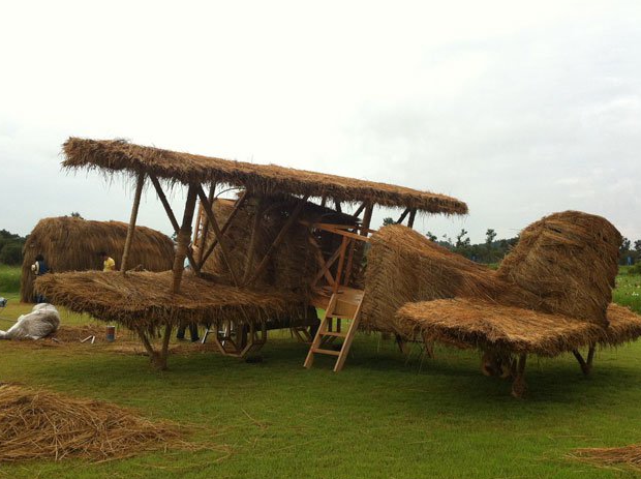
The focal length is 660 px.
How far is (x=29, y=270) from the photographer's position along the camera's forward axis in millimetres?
20373

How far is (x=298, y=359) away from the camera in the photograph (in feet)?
35.7

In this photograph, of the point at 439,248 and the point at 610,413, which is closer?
the point at 610,413

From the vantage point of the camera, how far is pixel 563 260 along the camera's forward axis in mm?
7858

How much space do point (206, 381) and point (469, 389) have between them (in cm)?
333

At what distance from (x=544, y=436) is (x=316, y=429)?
2.03 metres

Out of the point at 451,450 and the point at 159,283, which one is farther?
the point at 159,283

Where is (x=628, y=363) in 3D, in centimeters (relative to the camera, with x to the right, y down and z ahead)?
(488, 197, 1065)

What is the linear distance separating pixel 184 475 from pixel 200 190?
17.0 feet

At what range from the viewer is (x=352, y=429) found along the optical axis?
20.0 ft

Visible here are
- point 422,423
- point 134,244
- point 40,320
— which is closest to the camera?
point 422,423

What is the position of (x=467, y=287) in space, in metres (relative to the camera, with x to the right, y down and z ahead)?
(1.87, 0.60, 8.45)

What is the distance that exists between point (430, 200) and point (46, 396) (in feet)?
25.4

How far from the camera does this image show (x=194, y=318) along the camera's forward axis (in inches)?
355

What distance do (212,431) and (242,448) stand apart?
24.4 inches

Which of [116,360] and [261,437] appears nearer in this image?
[261,437]

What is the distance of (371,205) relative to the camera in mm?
11293

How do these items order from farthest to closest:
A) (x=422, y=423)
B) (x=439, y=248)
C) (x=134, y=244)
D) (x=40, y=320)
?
(x=134, y=244) > (x=40, y=320) > (x=439, y=248) > (x=422, y=423)

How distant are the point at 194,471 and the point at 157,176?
5049 mm

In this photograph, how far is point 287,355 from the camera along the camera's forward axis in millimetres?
11410

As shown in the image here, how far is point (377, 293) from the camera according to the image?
9.33m

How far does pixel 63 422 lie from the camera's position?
18.0ft

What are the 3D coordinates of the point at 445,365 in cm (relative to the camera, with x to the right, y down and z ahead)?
(190, 193, 1021)
